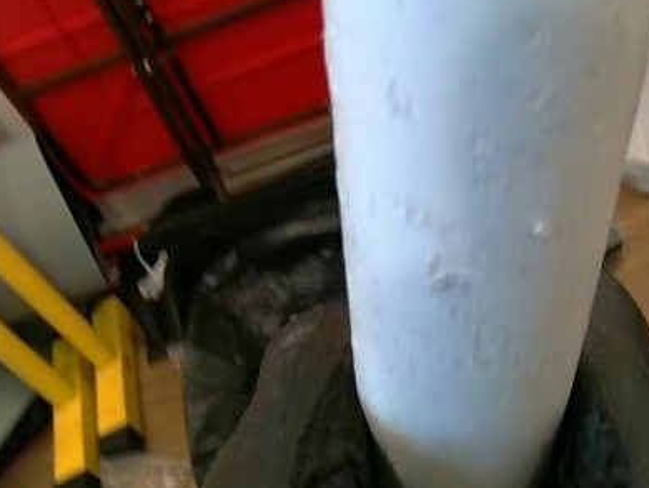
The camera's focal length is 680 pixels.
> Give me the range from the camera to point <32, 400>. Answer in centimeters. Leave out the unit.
108.1
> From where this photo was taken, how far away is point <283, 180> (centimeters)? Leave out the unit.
86.4
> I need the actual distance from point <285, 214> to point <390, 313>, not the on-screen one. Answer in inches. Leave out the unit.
32.3
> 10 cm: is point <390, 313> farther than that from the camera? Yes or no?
no
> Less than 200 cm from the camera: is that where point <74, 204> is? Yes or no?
yes
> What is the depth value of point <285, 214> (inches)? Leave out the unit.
34.5
